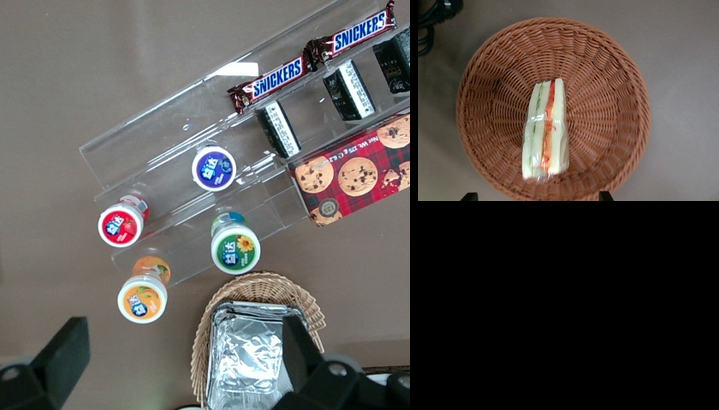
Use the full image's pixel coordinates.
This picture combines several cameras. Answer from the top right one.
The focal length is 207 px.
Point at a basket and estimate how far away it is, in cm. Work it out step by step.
Position in the image: (606, 103)
Endpoints: (455, 113), (650, 113)
Size in the image = 650 − 455 = 195 px
Real size ≈ 29.0 cm
Distance = focal length × real size ÷ size in the image = 207 × 29.0 ÷ 195 = 30.8 cm
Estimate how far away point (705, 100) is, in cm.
33.0
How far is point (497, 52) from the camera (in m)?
0.301
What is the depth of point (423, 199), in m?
0.430
